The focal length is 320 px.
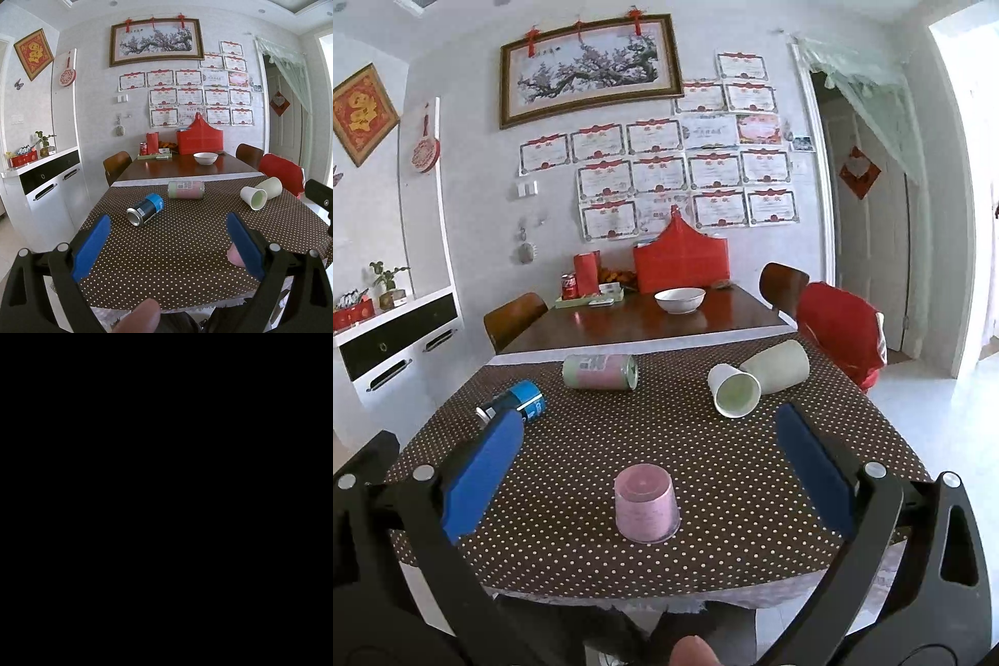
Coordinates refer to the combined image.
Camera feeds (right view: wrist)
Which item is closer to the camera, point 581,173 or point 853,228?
point 581,173

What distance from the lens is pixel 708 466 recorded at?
1.271 feet

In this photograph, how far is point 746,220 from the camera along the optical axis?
151.9cm

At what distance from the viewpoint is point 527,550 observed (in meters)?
0.262

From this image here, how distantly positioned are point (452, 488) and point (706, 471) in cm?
36.3

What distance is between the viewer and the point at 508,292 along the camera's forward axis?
5.235ft

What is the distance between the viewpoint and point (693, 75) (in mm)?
1244

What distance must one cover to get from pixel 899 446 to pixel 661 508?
33.8cm

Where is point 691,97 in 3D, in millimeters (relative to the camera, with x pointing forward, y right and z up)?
(1292, 148, 1203)

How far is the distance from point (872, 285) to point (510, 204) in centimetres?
266.4

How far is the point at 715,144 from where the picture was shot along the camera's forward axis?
1.384 m

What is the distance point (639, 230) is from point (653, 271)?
287 millimetres

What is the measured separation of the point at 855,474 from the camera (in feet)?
0.222

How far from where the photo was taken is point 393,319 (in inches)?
40.92

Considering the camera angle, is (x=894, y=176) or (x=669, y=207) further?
(x=894, y=176)

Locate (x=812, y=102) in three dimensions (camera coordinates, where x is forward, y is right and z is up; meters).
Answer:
(1.285, 0.852, 1.275)
